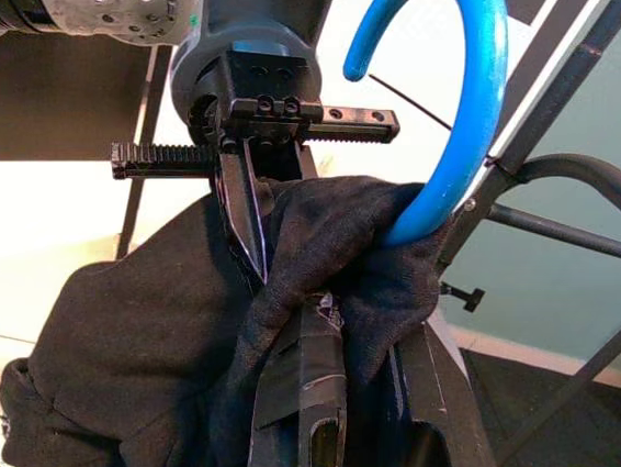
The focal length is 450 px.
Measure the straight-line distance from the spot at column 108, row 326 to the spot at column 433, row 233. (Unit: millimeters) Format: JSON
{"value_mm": 119}
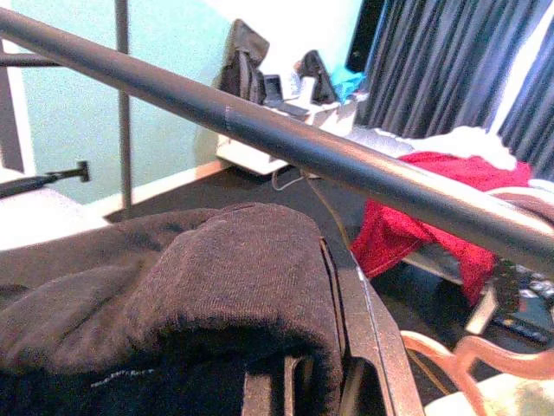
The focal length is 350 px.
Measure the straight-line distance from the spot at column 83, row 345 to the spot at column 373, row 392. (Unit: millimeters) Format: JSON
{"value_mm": 82}
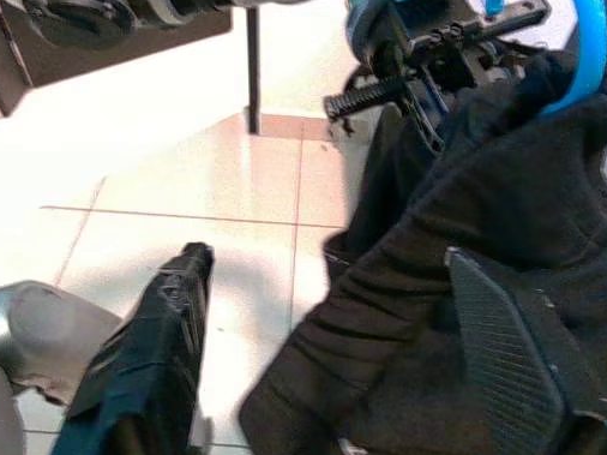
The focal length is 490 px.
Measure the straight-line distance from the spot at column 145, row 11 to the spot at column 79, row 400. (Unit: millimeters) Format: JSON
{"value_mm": 270}
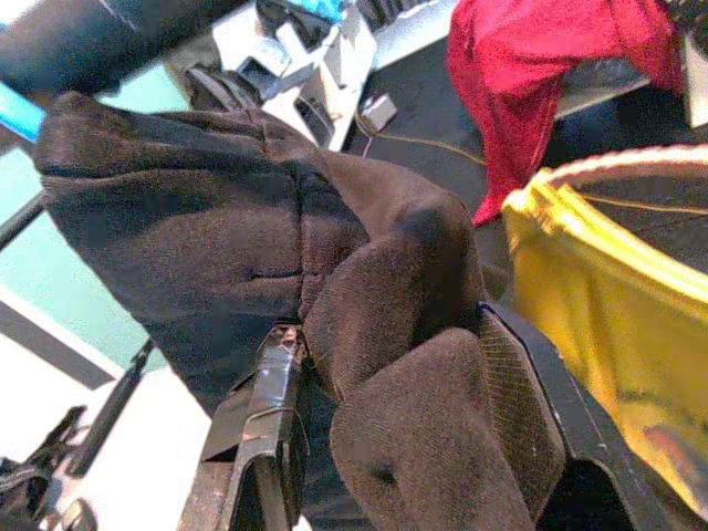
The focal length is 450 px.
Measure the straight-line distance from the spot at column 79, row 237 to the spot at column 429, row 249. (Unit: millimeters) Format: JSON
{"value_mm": 80}
